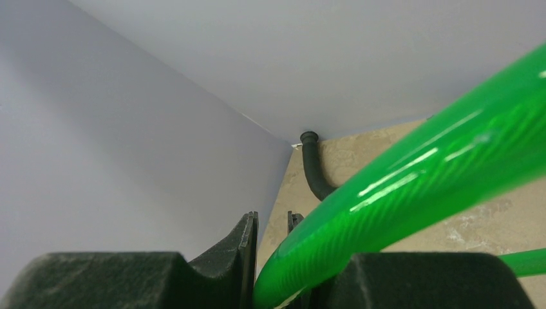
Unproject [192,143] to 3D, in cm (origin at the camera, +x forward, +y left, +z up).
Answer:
(79.2, 24.1, 4.1)

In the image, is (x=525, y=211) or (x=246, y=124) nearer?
(x=525, y=211)

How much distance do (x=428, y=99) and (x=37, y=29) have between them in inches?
33.42

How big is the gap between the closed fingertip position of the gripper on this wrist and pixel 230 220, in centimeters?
71.6

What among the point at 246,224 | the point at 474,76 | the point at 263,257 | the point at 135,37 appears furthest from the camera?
the point at 263,257

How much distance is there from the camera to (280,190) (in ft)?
2.940

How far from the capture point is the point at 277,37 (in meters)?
0.540

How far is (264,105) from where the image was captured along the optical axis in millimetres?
788

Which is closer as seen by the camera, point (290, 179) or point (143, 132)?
point (143, 132)

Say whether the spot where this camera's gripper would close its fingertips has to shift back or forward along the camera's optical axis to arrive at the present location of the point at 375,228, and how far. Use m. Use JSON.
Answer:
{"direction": "back", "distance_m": 0.092}

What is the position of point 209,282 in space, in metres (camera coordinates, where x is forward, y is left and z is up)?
(0.038, 0.009, -0.017)

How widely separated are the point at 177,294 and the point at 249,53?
633mm

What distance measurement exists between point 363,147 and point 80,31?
0.737 metres

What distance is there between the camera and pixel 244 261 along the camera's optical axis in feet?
0.267

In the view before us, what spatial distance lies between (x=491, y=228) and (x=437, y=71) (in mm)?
264

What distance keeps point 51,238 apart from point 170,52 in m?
0.508

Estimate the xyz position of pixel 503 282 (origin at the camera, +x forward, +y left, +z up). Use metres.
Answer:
(0.032, -0.026, -0.014)

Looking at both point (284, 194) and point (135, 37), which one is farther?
point (284, 194)

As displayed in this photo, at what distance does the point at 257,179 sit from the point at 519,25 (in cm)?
69.9

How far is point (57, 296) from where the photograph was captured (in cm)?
3.0

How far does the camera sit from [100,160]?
665mm

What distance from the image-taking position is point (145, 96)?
0.730 metres

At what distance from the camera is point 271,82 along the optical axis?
2.236 feet

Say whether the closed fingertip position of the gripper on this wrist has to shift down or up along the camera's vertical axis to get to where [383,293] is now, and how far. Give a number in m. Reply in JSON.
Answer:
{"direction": "up", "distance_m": 0.021}

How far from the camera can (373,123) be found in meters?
0.681

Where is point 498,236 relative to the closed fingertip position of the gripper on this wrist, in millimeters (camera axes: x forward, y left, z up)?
(243, -313, -75)

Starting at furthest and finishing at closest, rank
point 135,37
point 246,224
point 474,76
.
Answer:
point 135,37 → point 474,76 → point 246,224
